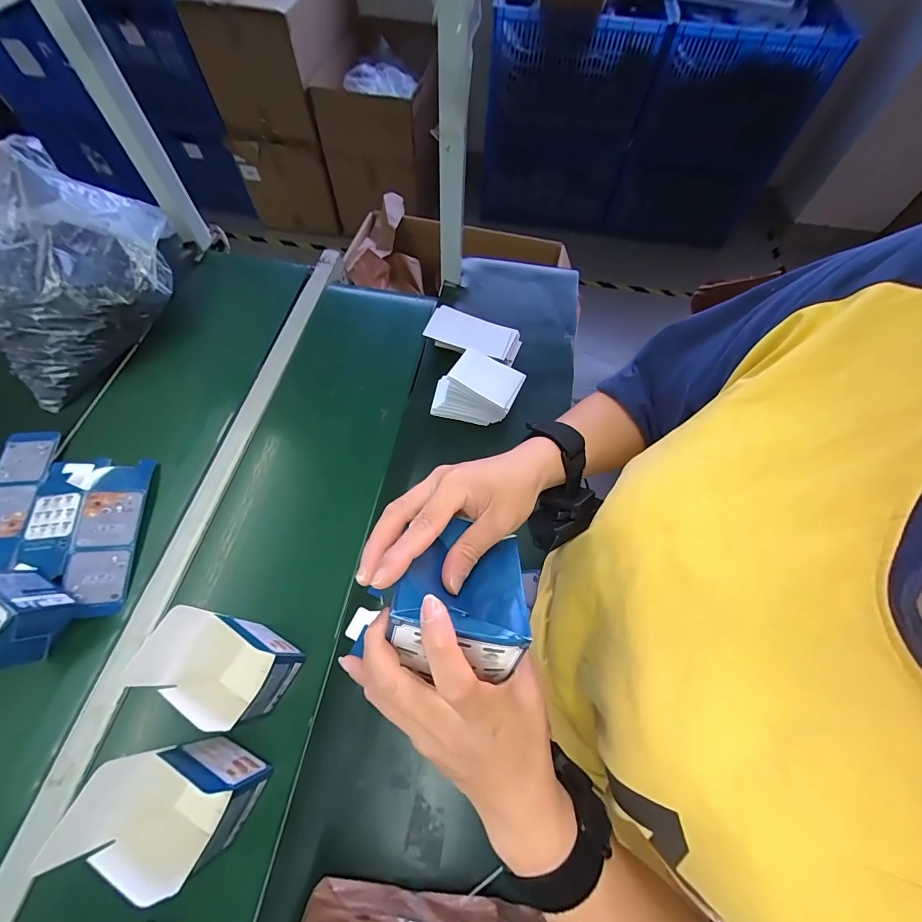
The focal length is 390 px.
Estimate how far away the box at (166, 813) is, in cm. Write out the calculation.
Edge pixels: (32, 873), (270, 768)
Physical span ≈ 26.2 cm
Span in pixels = √((270 - 32)² + (873 - 768)²) = 260 px
Depth = focal length · physical span / span in pixels = 390 · 26.2 / 260 = 39.3 cm
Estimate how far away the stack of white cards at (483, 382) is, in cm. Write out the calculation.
Edge pixels: (482, 353), (449, 419)
Physical span ≈ 12.7 cm
Span in pixels = √((482 - 449)² + (419 - 353)²) = 74 px
Depth = focal length · physical span / span in pixels = 390 · 12.7 / 74 = 66.9 cm
